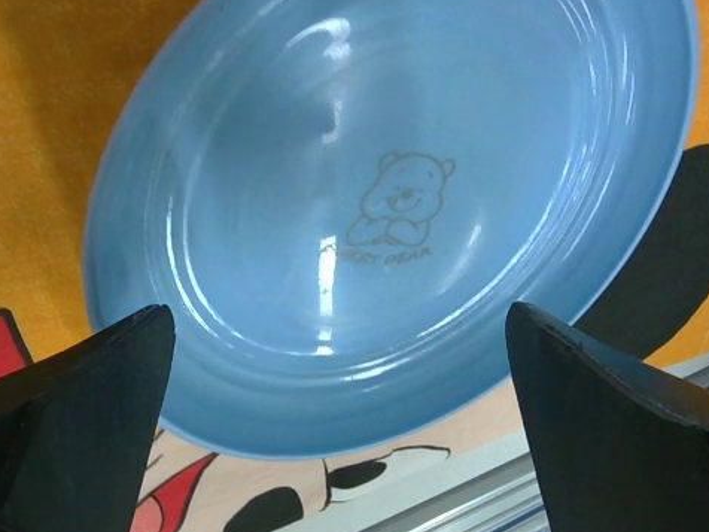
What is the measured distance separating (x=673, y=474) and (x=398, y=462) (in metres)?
0.242

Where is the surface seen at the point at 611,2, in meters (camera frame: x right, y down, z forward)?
(0.071, -0.073, 0.159)

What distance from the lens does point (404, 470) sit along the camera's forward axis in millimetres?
314

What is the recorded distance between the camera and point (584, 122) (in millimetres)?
197

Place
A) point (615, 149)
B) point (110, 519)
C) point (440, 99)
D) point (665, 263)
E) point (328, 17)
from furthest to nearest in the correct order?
point (665, 263) → point (615, 149) → point (440, 99) → point (328, 17) → point (110, 519)

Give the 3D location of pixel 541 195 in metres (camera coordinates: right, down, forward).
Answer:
(0.068, -0.026, 0.214)

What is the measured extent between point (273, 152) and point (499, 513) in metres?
0.371

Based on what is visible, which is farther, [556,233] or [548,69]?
[556,233]

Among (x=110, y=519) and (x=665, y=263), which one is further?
(x=665, y=263)

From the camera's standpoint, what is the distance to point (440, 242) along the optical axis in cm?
21.4

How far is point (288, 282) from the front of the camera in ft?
0.632

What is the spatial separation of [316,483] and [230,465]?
0.056 m

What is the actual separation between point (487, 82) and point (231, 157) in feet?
0.266

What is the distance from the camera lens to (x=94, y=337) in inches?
4.64

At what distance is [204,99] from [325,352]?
11.4 cm

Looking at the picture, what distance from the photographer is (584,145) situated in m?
0.204

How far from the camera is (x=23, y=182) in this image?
0.136m

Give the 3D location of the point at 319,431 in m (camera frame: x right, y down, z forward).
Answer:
(-0.014, 0.063, 0.225)

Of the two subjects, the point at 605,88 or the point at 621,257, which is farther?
the point at 621,257

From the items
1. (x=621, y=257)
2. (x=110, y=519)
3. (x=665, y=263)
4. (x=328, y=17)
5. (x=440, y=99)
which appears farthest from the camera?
(x=665, y=263)

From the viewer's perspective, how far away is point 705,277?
345 mm

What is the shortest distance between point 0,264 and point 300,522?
21.6cm

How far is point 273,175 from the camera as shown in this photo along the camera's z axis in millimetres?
164
